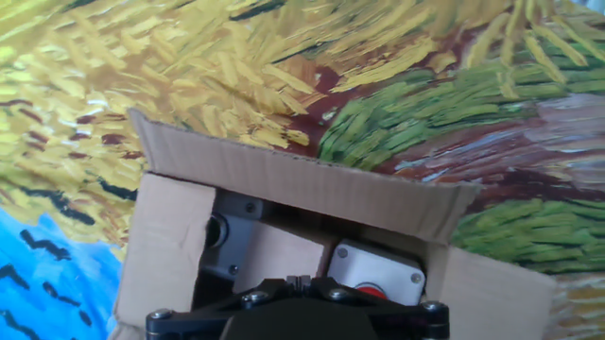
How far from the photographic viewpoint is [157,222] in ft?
0.928

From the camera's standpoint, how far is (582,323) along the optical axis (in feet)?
1.210

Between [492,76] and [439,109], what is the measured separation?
56mm

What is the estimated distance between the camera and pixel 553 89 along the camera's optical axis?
383mm

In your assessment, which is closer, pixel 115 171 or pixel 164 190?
pixel 164 190

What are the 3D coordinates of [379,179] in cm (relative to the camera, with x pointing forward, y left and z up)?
(23.9, -4.2, -0.8)

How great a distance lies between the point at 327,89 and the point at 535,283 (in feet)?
0.818

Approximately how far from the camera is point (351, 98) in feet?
1.348

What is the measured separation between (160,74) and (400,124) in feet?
0.817

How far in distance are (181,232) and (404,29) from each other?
0.276 metres

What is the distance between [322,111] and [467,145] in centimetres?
13.7

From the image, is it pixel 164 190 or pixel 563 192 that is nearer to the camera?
pixel 164 190

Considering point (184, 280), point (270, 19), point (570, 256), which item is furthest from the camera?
point (270, 19)

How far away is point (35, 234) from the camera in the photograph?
0.456 m

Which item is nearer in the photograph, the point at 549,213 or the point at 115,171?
the point at 549,213

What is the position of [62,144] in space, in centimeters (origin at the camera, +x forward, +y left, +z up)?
(45.5, 25.7, 2.2)

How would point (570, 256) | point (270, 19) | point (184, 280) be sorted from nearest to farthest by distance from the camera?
point (184, 280) → point (570, 256) → point (270, 19)

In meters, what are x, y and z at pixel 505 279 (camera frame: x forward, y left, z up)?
(0.239, -0.111, -0.063)

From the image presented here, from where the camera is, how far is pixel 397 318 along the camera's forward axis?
0.427 ft

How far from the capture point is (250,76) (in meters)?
0.427

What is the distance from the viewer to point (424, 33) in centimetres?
40.3

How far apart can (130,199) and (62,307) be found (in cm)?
13.5

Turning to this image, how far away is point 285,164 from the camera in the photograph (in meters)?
0.247
